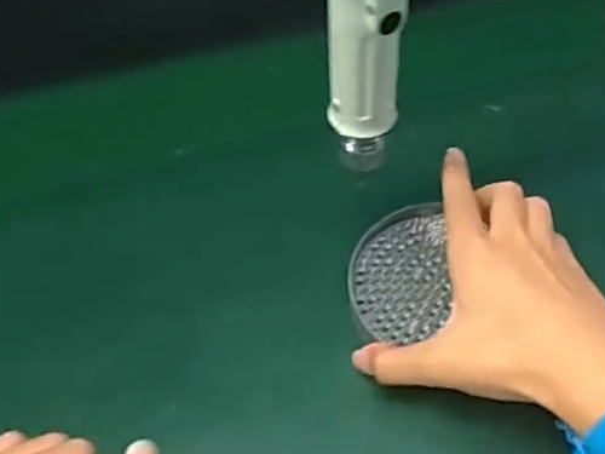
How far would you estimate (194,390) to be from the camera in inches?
16.27

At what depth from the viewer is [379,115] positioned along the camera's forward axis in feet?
1.18

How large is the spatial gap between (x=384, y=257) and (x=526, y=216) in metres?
0.09

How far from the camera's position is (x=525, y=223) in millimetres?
394

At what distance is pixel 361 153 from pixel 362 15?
4.16 inches

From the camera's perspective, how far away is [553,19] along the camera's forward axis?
592mm

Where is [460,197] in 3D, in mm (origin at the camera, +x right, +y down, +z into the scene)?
(92, -17, 400)

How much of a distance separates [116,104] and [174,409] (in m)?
0.39

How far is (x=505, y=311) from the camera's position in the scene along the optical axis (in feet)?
1.14

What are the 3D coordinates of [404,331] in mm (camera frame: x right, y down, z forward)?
(61, 57, 409)

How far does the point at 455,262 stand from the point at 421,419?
8.5 centimetres

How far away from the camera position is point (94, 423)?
0.39 meters

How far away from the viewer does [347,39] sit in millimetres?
323

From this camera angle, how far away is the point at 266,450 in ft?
1.30

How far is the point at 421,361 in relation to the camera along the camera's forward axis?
0.36m

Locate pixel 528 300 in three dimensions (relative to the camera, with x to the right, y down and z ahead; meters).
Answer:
(0.112, 0.036, 0.343)
